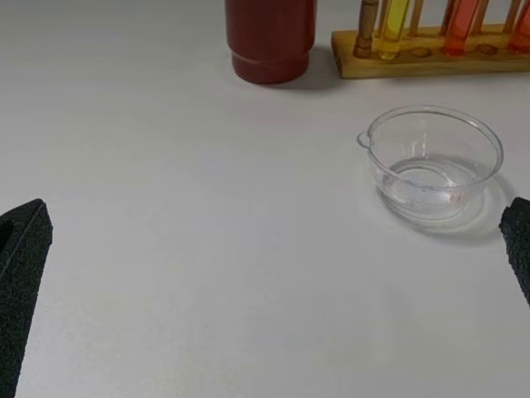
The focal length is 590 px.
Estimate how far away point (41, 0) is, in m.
0.66
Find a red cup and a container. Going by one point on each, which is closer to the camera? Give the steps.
Red cup: at (258, 45), depth ≈ 48.7 cm
Container: at (431, 147), depth ≈ 43.9 cm
Depths: 43.9 < 48.7
Closer to the camera: container
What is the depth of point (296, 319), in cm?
33.7
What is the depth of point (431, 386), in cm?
30.4
